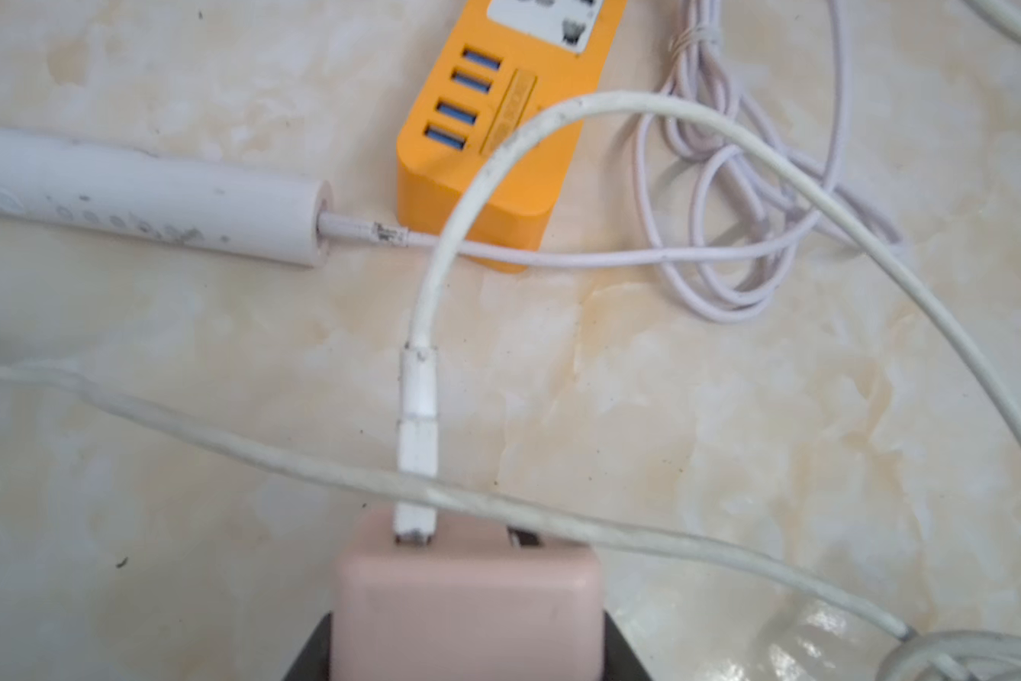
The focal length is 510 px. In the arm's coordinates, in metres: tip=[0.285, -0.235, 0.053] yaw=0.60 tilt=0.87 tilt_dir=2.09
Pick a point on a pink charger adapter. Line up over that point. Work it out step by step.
Pink charger adapter: pixel (463, 658)
Where the gripper would land: (469, 642)
Offset right in the picture ≈ -0.003 m
Offset up in the picture ≈ 0.001 m
Picture right, in the arm's axes = (cos(yaw), sin(yaw)) = (cos(0.60), sin(0.60)) = (0.825, 0.565)
Picture up, in the arm's axes = (-sin(yaw), cos(yaw)) = (-0.565, 0.825)
Move = offset right * picture right + offset up * picture up = -0.003 * (0.825, 0.565) + 0.001 * (-0.565, 0.825) = (-0.003, -0.001) m
Goal = tip + move = (0.285, -0.235) + (-0.003, -0.001) = (0.282, -0.236) m
Length of the move = sqrt((-0.003)^2 + (-0.001)^2) = 0.003 m
Lined up before moving (within 0.02 m)? 0.003 < 0.02, so yes
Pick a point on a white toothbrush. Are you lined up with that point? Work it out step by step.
White toothbrush: pixel (83, 189)
Where the gripper would land: (469, 642)
Offset right in the picture ≈ -0.103 m
Offset up in the picture ≈ 0.103 m
Picture right, in the arm's axes = (cos(yaw), sin(yaw)) = (cos(0.60), sin(0.60)) = (0.825, 0.565)
Picture up, in the arm's axes = (-sin(yaw), cos(yaw)) = (-0.565, 0.825)
Move = offset right * picture right + offset up * picture up = -0.103 * (0.825, 0.565) + 0.103 * (-0.565, 0.825) = (-0.143, 0.027) m
Goal = tip + move = (0.285, -0.235) + (-0.143, 0.027) = (0.142, -0.208) m
Length of the move = sqrt((-0.143)^2 + 0.027^2) = 0.146 m
Lined up (within 0.02 m)? 0.146 >= 0.02, so no
